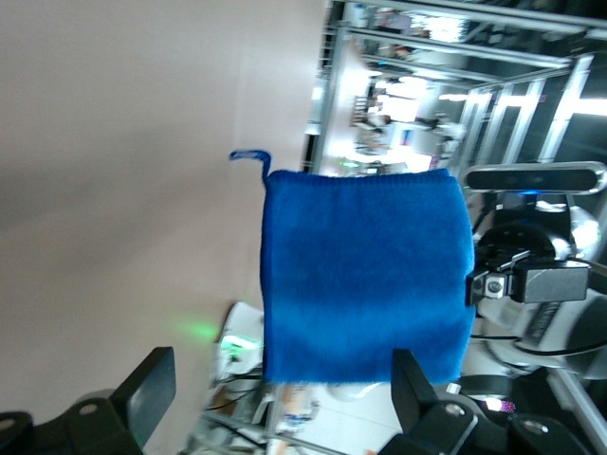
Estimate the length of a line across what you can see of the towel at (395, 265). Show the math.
Physical size ~ 13.0 cm
Edge pixels: (261, 267), (472, 265)
Apparent size = sqrt((472 - 261)**2 + (267 - 265)**2) = 211 px
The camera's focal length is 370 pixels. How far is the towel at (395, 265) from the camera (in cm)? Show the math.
Distance = focal length * physical size / apparent size = 370 * 13.0 / 211 = 22.8 cm
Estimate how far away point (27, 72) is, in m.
0.297
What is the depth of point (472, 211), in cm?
34.0
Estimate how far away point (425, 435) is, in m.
0.092
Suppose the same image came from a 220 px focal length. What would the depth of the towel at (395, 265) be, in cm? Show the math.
Distance = focal length * physical size / apparent size = 220 * 13.0 / 211 = 13.6 cm
